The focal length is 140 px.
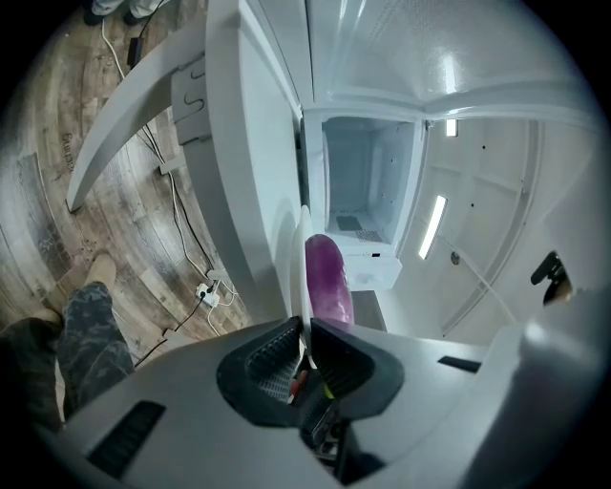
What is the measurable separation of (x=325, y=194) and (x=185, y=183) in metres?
0.900

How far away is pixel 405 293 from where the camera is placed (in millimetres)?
2977

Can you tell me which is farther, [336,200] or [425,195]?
[425,195]

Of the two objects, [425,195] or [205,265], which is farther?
[425,195]

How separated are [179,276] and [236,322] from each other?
24.57 inches

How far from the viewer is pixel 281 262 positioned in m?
0.135

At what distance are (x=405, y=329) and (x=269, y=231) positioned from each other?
355.7cm

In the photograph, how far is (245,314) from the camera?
3.823ft

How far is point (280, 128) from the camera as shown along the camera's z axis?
14.2cm

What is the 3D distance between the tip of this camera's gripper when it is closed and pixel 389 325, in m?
3.366

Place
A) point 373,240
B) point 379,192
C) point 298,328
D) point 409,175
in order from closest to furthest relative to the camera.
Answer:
point 298,328 → point 409,175 → point 373,240 → point 379,192

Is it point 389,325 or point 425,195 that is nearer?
point 389,325

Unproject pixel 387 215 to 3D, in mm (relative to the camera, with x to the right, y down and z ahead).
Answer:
(232, -86, 377)

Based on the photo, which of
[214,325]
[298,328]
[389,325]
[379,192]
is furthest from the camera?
[389,325]

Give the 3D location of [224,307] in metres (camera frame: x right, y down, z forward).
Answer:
(-0.606, 0.463, 0.943)

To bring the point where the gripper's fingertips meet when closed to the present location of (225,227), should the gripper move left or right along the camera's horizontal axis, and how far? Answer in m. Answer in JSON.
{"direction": "left", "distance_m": 0.074}

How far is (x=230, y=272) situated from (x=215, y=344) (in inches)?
3.45

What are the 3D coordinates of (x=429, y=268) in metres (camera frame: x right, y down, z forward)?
(3.055, 0.591, 2.916)

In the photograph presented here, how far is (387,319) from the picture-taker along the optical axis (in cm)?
260.8

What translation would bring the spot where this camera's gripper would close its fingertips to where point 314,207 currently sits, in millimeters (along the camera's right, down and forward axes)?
(10, -132, 186)

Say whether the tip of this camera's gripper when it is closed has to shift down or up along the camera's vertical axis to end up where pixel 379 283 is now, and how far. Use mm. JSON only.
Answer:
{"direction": "down", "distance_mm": 51}

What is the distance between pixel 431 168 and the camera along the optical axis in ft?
9.143

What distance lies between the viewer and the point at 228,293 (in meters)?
0.996

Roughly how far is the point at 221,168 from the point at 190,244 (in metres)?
0.917

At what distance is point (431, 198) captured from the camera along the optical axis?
2957 millimetres

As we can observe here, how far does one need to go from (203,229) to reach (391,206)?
40.14 inches

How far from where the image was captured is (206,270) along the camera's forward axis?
82.8cm
